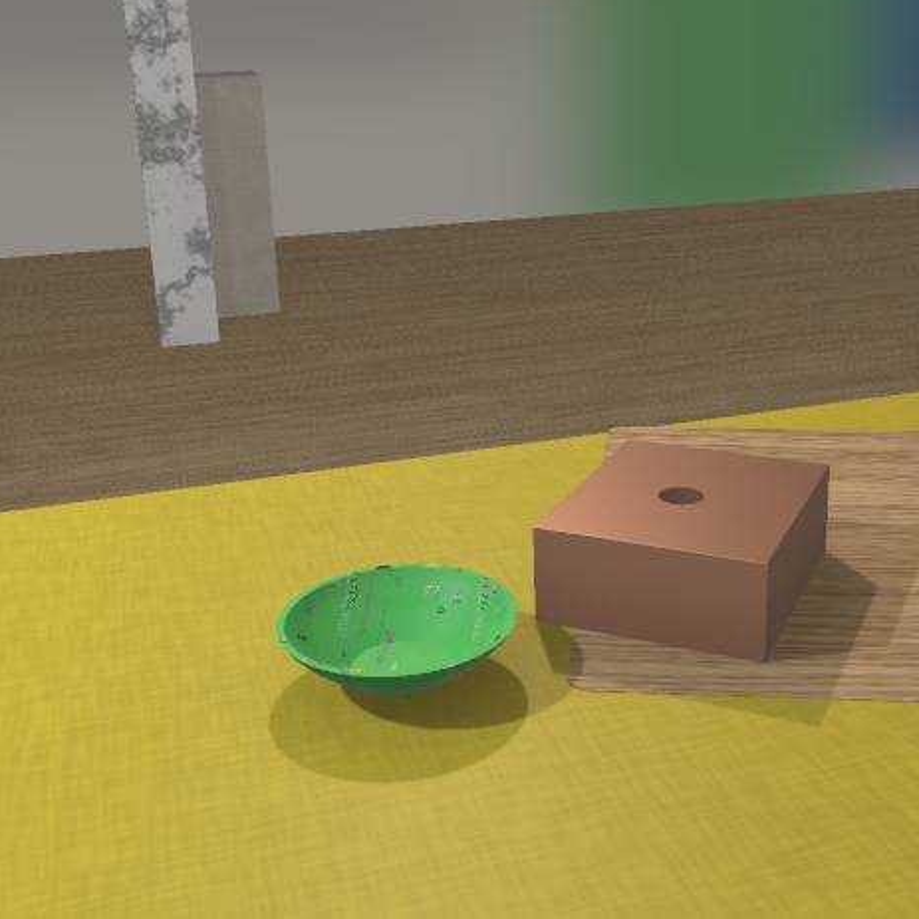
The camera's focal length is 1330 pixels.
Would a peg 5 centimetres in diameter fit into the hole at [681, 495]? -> No.
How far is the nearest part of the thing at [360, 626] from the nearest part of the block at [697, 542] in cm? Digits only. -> 2
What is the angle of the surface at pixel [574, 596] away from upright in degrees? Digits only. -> 0
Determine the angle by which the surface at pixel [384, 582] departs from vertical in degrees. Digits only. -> 40
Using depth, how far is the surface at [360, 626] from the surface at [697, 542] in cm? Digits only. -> 17
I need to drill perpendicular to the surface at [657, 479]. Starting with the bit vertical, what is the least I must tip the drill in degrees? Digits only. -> 1
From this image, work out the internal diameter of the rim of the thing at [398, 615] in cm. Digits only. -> 10
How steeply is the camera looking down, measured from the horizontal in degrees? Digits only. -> 21
